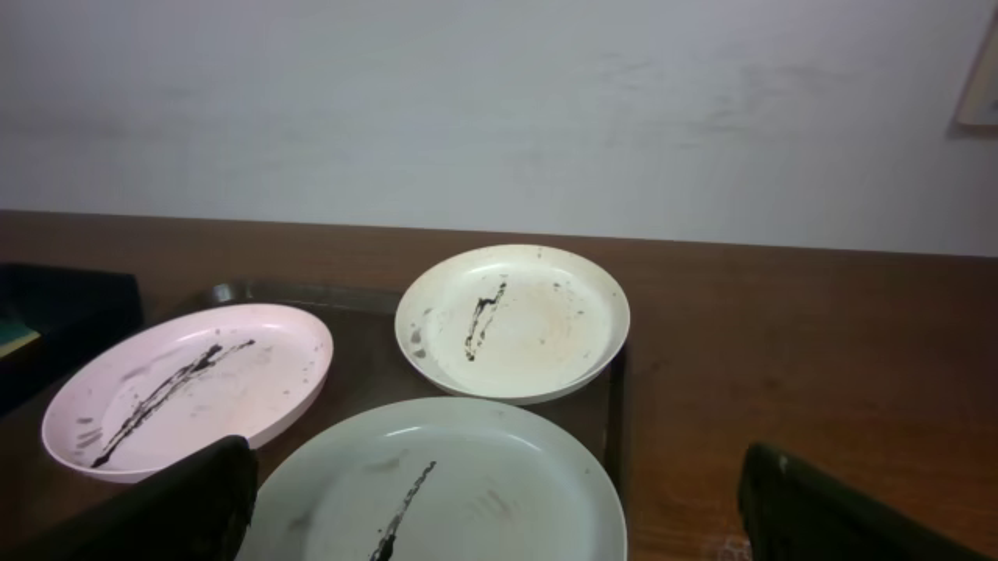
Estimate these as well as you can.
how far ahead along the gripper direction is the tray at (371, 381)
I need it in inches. 9.7
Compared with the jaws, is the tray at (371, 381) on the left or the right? left
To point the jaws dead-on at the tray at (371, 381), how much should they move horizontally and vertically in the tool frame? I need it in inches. left 3.8, down 6.3
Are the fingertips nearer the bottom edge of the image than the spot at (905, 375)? yes
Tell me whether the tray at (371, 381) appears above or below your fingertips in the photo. above
